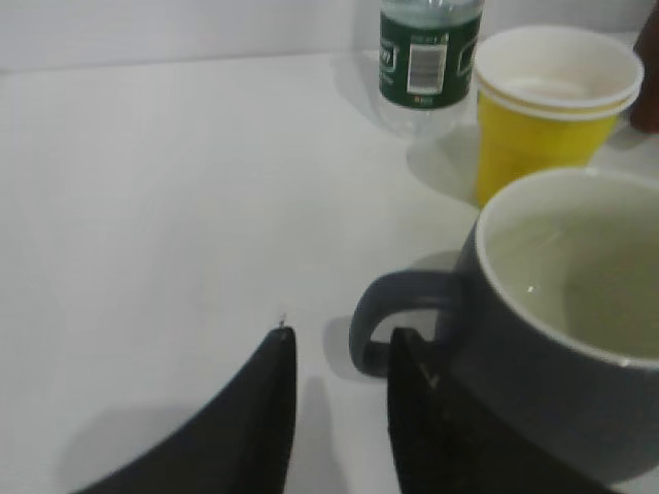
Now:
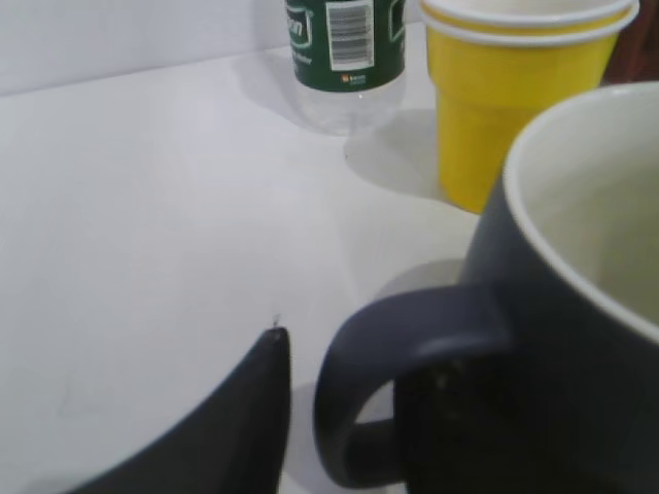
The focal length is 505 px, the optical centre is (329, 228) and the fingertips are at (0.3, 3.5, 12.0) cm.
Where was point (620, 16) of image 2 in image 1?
[620, 103]
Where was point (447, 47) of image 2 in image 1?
[490, 107]
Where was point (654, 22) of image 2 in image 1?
out of view
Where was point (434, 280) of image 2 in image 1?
[440, 265]
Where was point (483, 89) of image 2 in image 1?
[510, 138]
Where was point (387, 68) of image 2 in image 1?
[451, 96]
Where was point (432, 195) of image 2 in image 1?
[468, 199]
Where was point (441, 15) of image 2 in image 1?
[485, 84]
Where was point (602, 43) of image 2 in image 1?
[604, 120]
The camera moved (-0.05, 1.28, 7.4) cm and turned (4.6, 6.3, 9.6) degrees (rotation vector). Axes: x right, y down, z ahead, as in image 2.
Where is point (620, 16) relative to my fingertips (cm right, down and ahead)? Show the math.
In image 1: (620, 103)
Lens distortion: small
Corrected for the turn = (620, 103) rotated by (-4.6, -6.3, -9.6) degrees = (526, 112)
Disparity in y = 112 - 16 = 96 px
Pixels from centre = 112 - 228 = -116 px
Depth = (focal length * move down - pixels from centre * move ahead) / disparity = (505 * 1.28 - (-116) * 7.4) / 96 = (646.4 - (-858.4)) / 96 = 1504.8 / 96 = 15.7 cm
Right of the camera = (x - centre x) * depth / focal length = (620 - 329) * 15.7 / 505 = 9.0 cm
Down from the camera = (y - centre y) * depth / focal length = (16 - 228) * 15.7 / 505 = -6.6 cm
Offset = (right, down, depth) - fingertips = (9.0, -6.6, 15.7) - (0.3, 3.5, 12.0) = (8.7, -10.1, 3.7) cm
Would closing now pinch that exact spot? no
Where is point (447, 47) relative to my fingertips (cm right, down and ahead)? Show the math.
In image 1: (490, 107)
Lens distortion: small
Corrected for the turn = (490, 107) rotated by (-4.6, -6.3, -9.6) degrees = (411, 132)
Disparity in y = 132 - 47 = 85 px
Pixels from centre = 132 - 228 = -96 px
Depth = (focal length * move down - pixels from centre * move ahead) / disparity = (505 * 1.28 - (-96) * 7.4) / 85 = (646.4 - (-710.4)) / 85 = 1356.8 / 85 = 16.0 cm
Right of the camera = (x - centre x) * depth / focal length = (447 - 329) * 16.0 / 505 = 3.7 cm
Down from the camera = (y - centre y) * depth / focal length = (47 - 228) * 16.0 / 505 = -5.7 cm
Offset = (right, down, depth) - fingertips = (3.7, -5.7, 16.0) - (0.3, 3.5, 12.0) = (3.4, -9.2, 4.0) cm
Would closing now pinch that exact spot? no
